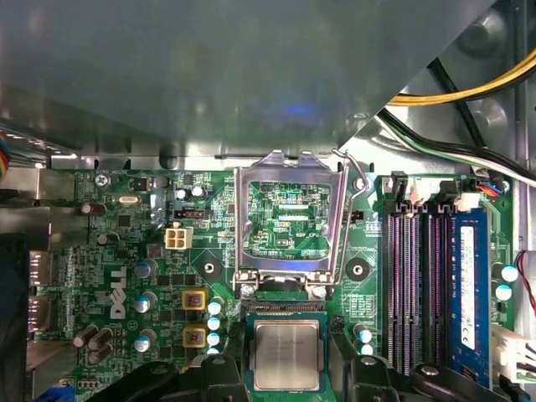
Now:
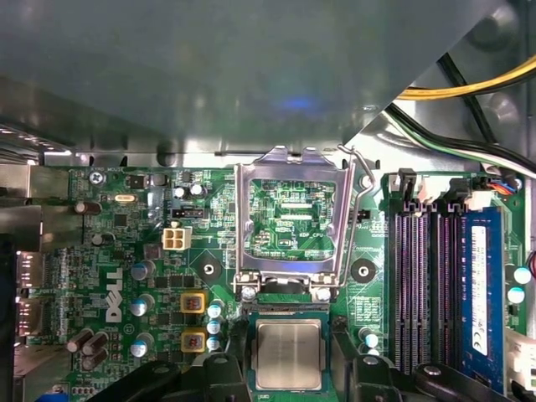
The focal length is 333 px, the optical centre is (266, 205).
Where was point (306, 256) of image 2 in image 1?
[303, 255]
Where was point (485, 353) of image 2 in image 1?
[472, 347]
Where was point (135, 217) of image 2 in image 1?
[138, 217]
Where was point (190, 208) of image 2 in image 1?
[191, 209]
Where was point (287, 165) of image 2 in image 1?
[284, 168]
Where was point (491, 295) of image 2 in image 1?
[478, 292]
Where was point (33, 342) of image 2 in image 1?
[40, 337]
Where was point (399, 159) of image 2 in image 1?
[392, 162]
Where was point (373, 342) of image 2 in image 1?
[367, 337]
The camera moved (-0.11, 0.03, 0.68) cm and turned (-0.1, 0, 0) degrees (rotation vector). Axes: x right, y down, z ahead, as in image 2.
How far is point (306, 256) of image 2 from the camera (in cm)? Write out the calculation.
Same point in image 1: (303, 255)
Lens distortion: small
Without the rotation = (303, 255) rotated by (0.1, 0, 0) degrees = (303, 254)
Parallax in x = 303 − 306 = -3 px, too small to triangulate
Estimated depth ≈ 16.1 cm
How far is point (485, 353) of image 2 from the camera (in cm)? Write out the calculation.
Same point in image 1: (472, 347)
Lens distortion: small
Without the rotation = (472, 347) rotated by (0.1, 0, 0) degrees = (472, 346)
Parallax in x = 472 − 485 = -13 px
Pixels from centre = 472 − 266 = 206 px
Depth = (focal length × move right − pixels from centre × move ahead) / parallax = (333 × (-0.11) − 206 × 0.68) / (-13) = (-36.63 − 140.08) / (-13) = -176.71 / (-13) = 13.6 cm
